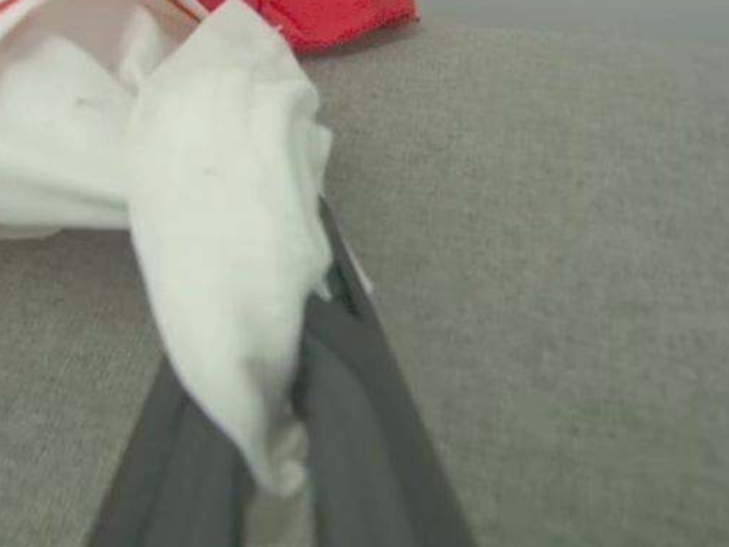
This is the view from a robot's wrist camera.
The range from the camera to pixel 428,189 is 19 centimeters.
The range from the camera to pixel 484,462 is 15 centimeters.
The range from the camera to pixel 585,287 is 17 centimeters.
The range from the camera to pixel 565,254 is 18 centimeters.
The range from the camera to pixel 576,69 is 22 centimeters.
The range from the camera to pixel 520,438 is 15 centimeters.
